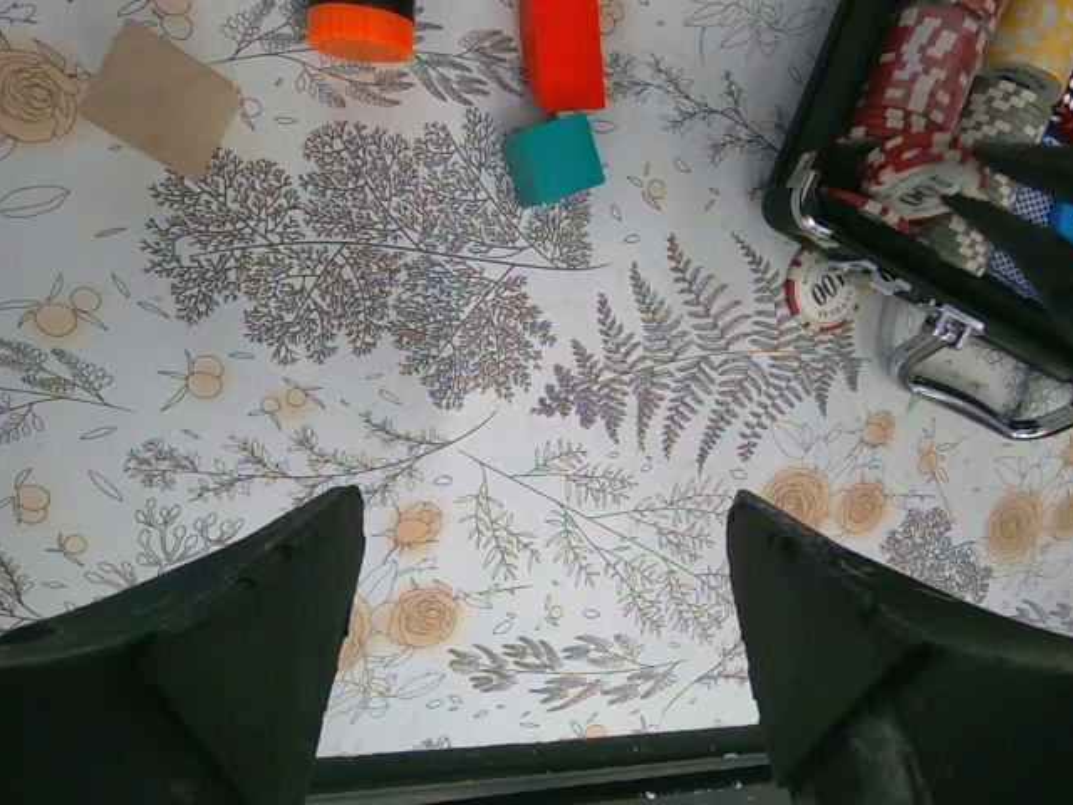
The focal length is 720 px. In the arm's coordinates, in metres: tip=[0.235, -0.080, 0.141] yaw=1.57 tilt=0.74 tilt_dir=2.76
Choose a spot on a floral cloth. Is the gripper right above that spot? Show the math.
Floral cloth: pixel (158, 351)
Going straight down, the gripper lands at: (430, 394)
Gap right in the picture ≈ -0.091 m
Gap up in the picture ≈ 0.020 m
Picture right, in the arm's axes = (cos(yaw), sin(yaw)) = (cos(1.57), sin(1.57)) = (0.001, 1.000)
Picture up, in the arm's axes = (-sin(yaw), cos(yaw)) = (-1.000, 0.001)
Move = gap right × picture right + gap up × picture up = -0.091 × (0.001, 1.000) + 0.020 × (-1.000, 0.001) = (-0.020, -0.091) m
New position = tip + move = (0.235, -0.080) + (-0.020, -0.091) = (0.215, -0.171) m
Distance to move = √((-0.020)² + (-0.091)²) = 0.093 m
Lined up (within 0.02 m)? 0.093 ≥ 0.02, so no
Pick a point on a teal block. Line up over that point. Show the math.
Teal block: pixel (554, 160)
Going straight down, the gripper lands at: (430, 394)
Gap right in the picture ≈ 0.039 m
Gap up in the picture ≈ 0.083 m
Picture right, in the arm's axes = (cos(yaw), sin(yaw)) = (cos(1.57), sin(1.57)) = (0.001, 1.000)
Picture up, in the arm's axes = (-sin(yaw), cos(yaw)) = (-1.000, 0.001)
Move = gap right × picture right + gap up × picture up = 0.039 × (0.001, 1.000) + 0.083 × (-1.000, 0.001) = (-0.083, 0.039) m
New position = tip + move = (0.235, -0.080) + (-0.083, 0.039) = (0.152, -0.041) m
Distance to move = √((-0.083)² + 0.039²) = 0.092 m
Lined up before moving (within 0.02 m)? 0.092 ≥ 0.02, so no
